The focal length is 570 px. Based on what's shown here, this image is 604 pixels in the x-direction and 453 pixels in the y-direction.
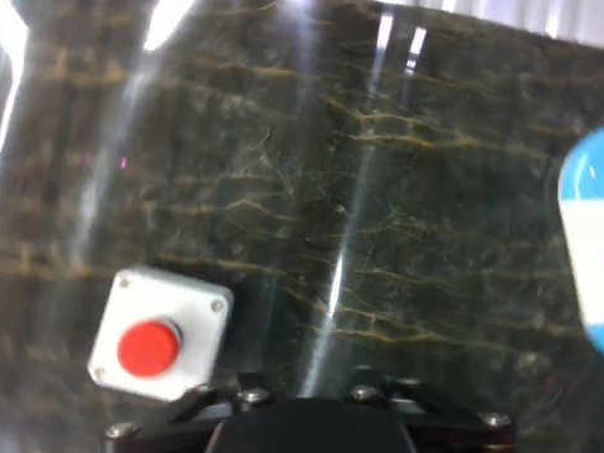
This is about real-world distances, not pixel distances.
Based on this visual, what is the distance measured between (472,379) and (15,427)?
33.8 cm

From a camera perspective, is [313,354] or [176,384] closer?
[176,384]

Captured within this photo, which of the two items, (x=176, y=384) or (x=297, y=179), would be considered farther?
(x=297, y=179)

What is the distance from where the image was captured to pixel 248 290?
422mm

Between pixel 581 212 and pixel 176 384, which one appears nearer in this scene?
pixel 176 384

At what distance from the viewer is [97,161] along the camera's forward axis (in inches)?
16.42

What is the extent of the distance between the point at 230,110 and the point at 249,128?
0.063ft

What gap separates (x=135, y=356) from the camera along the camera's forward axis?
1.081 feet

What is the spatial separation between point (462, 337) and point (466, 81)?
0.631 feet

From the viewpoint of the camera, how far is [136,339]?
12.93 inches

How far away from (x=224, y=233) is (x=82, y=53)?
16.4cm

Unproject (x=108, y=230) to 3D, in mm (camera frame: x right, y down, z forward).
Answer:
(-140, 3, 419)

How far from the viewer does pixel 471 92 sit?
420 millimetres

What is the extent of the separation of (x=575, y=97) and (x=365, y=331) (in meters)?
0.237

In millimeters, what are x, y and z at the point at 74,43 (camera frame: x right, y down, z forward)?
(-163, -131, 414)

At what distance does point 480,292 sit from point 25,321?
33.4 cm

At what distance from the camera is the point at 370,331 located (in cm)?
42.4

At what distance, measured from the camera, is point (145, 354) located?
32.9cm

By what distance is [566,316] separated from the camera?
0.430m

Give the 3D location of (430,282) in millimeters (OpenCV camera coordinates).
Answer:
(97, 42, 424)

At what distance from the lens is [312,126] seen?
16.47 inches
